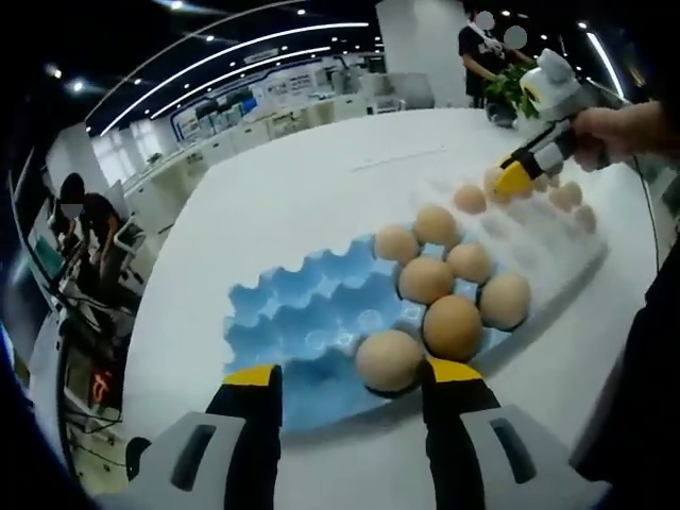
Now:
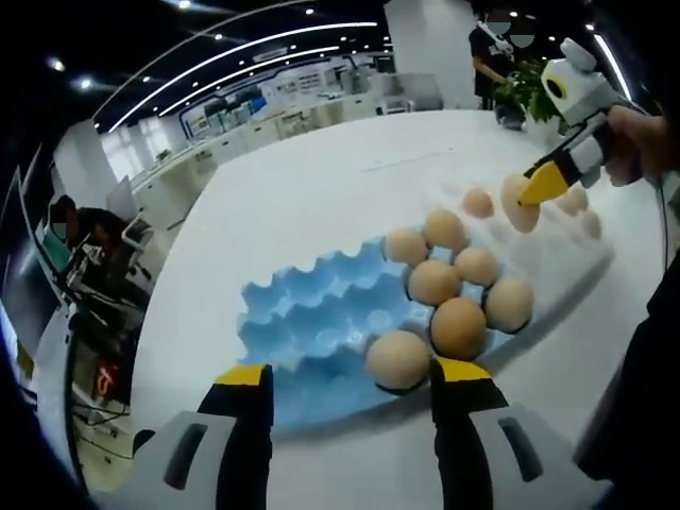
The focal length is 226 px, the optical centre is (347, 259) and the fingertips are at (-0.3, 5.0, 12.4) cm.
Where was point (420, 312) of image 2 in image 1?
[412, 312]
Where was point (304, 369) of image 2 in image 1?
[292, 372]
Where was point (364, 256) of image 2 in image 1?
[353, 254]
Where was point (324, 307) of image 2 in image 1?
[312, 308]
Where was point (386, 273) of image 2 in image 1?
[376, 272]
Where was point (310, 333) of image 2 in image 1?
[298, 335]
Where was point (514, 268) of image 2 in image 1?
[509, 264]
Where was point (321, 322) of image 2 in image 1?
[309, 323]
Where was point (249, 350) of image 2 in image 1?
[236, 353]
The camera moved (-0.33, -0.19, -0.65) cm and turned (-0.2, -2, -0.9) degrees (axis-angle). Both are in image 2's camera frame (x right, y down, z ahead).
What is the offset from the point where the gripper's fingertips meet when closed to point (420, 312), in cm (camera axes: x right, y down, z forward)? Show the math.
Match in image 1: (412, 312)
Lens distortion: small
Without the rotation = (412, 312) rotated by (0.2, 2, 0.9) degrees = (420, 313)
Parallax in y = 313 - 312 = 1 px, too small to triangulate
Depth ≈ 15.0 cm
Right of the camera ≈ 5.1 cm
Down from the camera ≈ 3.8 cm
Offset = (right, down, depth) - fingertips = (5.1, 3.8, 15.0) - (-0.3, 5.0, 12.4) = (5.4, -1.2, 2.6) cm
Is that point where the fingertips would close? no
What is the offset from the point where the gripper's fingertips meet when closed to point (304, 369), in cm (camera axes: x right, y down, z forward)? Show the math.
Match in image 1: (292, 372)
Lens distortion: too large to triangulate
Depth ≈ 14.2 cm
Right of the camera ≈ -3.0 cm
Down from the camera ≈ 7.7 cm
Offset = (right, down, depth) - fingertips = (-3.0, 7.7, 14.2) - (-0.3, 5.0, 12.4) = (-2.7, 2.7, 1.8) cm
Is that point where the fingertips would close? no
